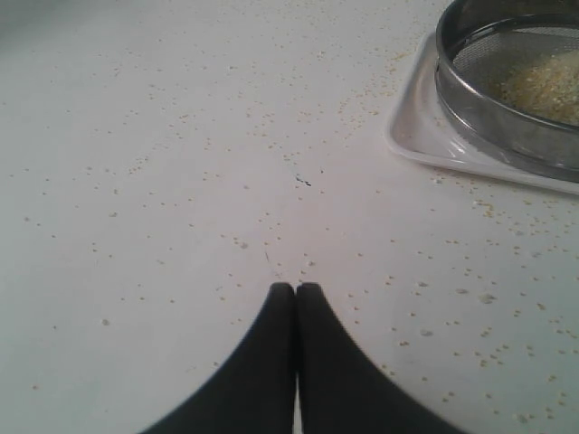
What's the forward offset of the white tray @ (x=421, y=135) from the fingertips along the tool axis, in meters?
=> 0.238 meters.
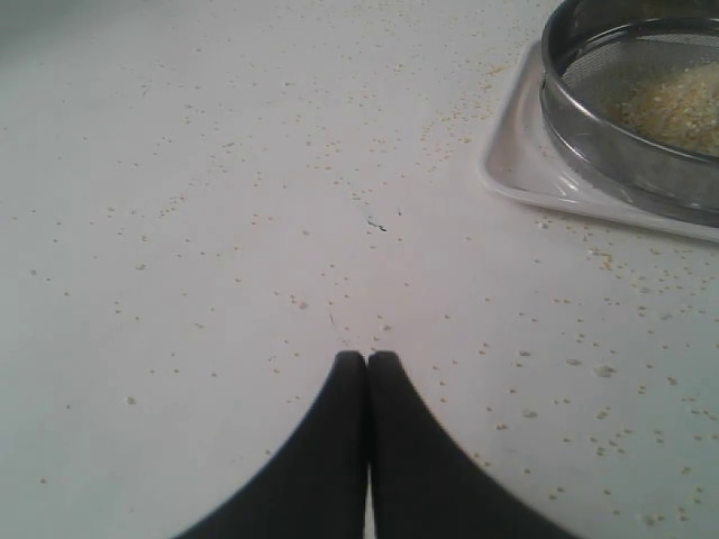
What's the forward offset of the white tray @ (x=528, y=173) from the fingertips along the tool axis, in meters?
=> 0.233 meters.
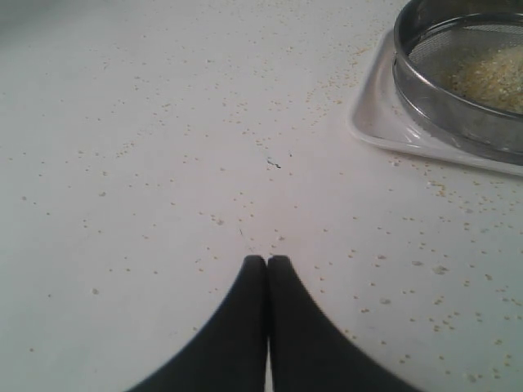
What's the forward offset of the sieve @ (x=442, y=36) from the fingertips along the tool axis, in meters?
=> 0.323 meters.
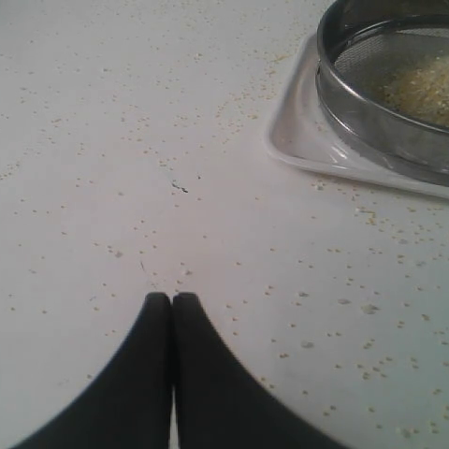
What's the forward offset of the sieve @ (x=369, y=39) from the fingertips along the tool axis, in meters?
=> 0.324 meters.
